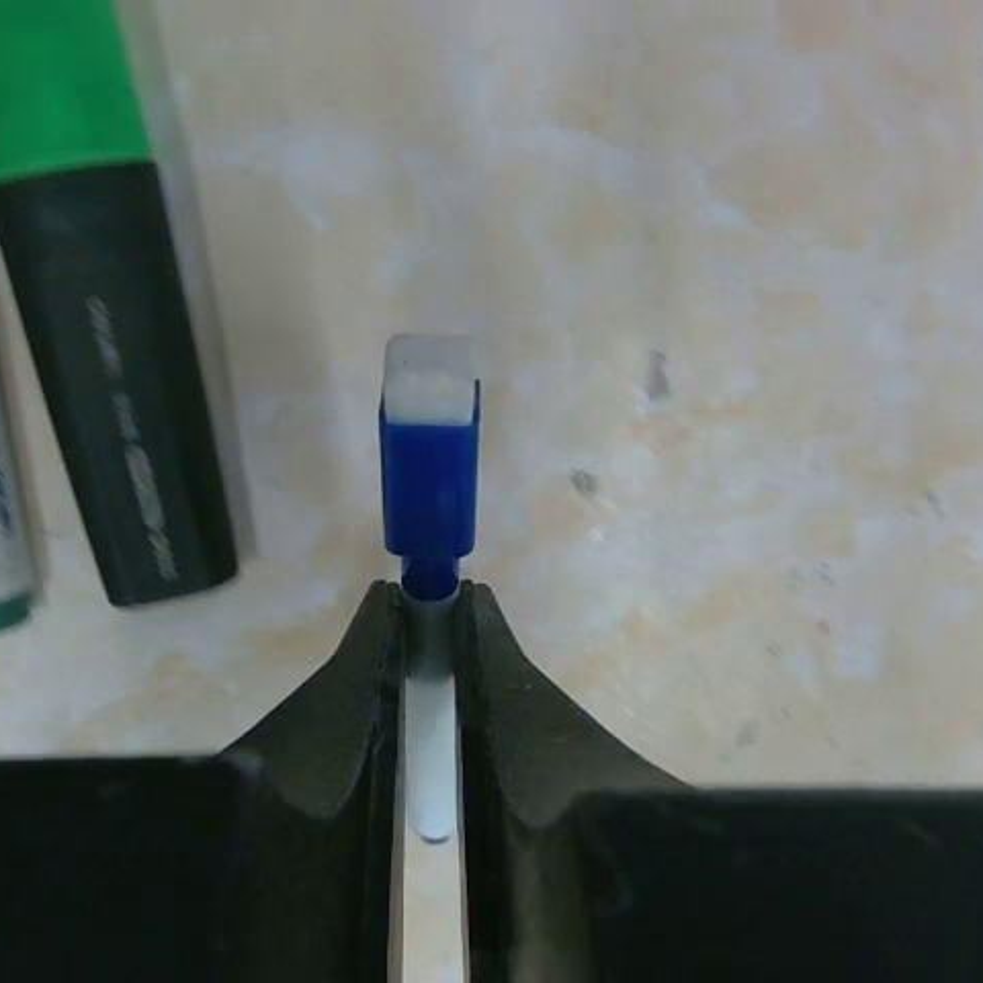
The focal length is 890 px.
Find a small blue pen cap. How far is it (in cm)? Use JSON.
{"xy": [429, 414], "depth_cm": 10.5}
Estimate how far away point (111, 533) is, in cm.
15.2
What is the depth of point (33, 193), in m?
0.137
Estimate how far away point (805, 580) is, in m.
0.187
